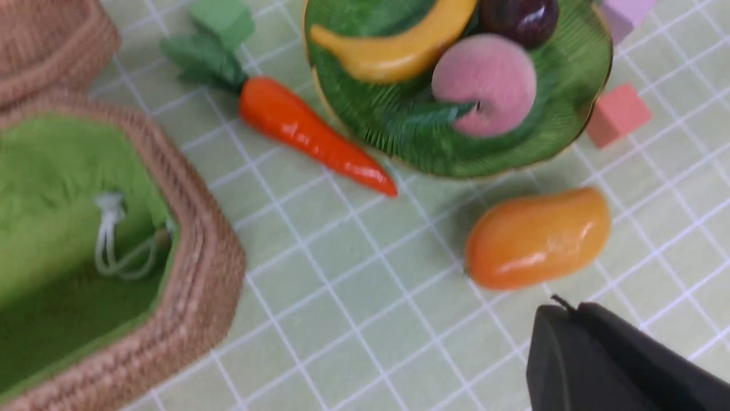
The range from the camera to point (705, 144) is 47 cm.
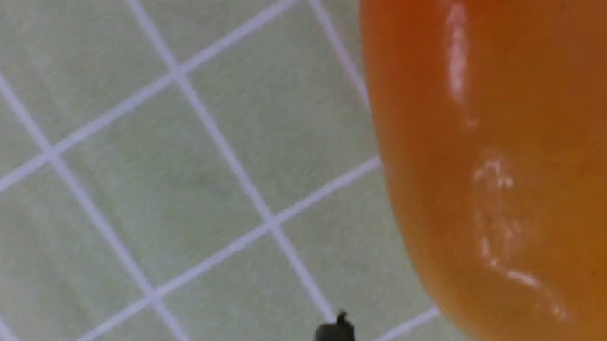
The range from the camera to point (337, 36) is 19 cm.
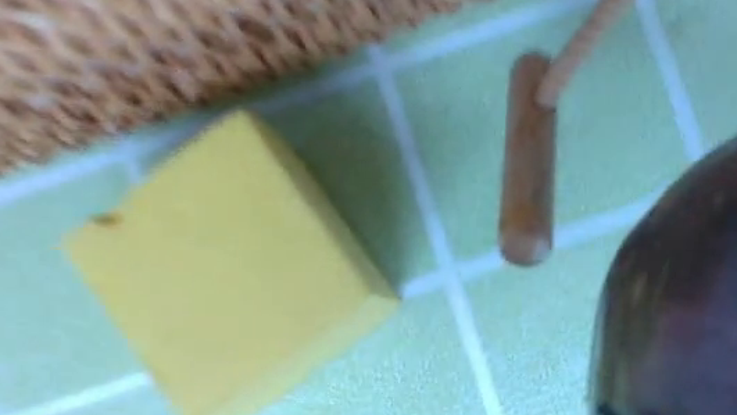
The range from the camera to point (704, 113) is 21 cm.
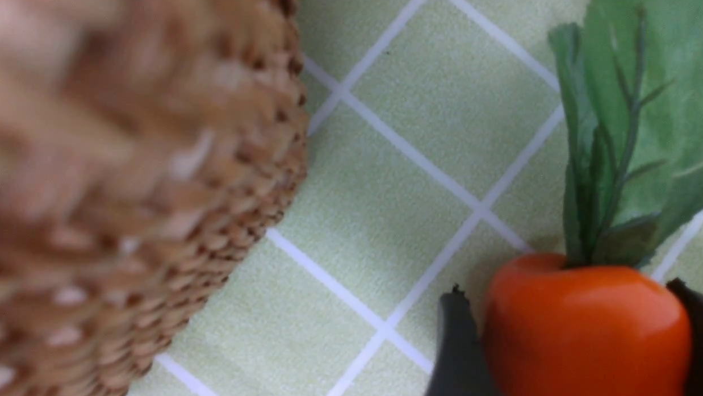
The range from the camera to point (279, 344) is 13 cm.
